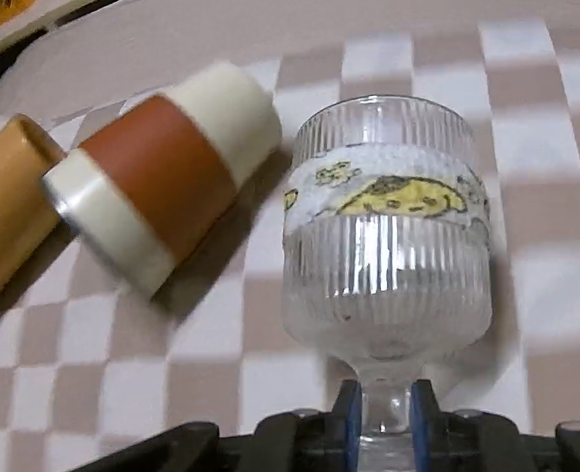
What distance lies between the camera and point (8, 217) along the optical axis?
262mm

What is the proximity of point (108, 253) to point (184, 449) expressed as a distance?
129 millimetres

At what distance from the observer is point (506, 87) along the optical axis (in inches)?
9.18

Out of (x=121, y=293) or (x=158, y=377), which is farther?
(x=121, y=293)

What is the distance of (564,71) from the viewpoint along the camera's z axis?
22.5 cm

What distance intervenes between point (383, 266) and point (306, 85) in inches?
7.09

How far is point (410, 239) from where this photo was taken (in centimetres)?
13.0

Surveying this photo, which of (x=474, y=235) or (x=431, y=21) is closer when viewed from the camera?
(x=474, y=235)

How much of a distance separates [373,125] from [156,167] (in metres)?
0.100

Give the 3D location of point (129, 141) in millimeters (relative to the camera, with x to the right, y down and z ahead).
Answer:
(-70, -41, 204)

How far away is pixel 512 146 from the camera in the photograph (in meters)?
0.216

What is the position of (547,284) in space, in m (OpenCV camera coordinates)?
(0.104, 0.019, 0.182)

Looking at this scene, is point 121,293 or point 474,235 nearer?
point 474,235

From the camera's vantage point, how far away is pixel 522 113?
0.222m

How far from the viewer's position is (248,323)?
224 mm

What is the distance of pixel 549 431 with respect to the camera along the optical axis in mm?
156

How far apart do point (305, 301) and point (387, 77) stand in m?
0.171

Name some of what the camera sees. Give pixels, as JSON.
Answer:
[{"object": "footed glass cup", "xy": [386, 234]}]
